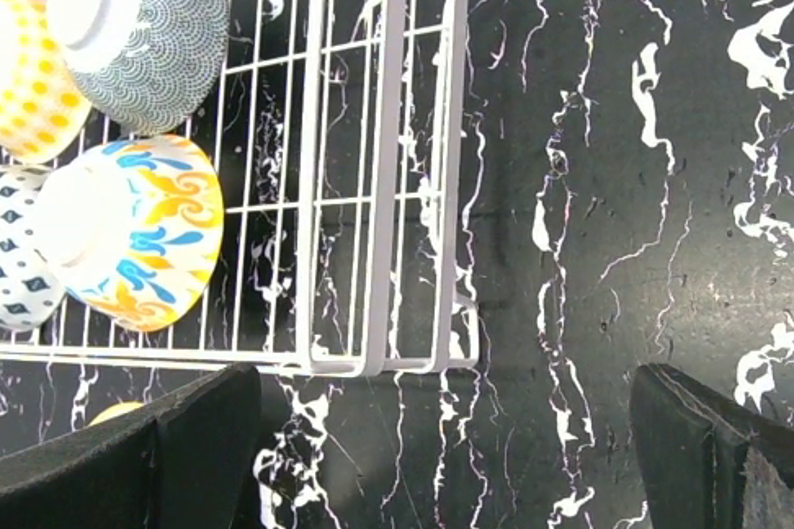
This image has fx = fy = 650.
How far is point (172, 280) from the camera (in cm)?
35.4
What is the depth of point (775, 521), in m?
0.08
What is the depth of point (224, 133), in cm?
43.5
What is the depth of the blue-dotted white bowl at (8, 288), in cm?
42.3
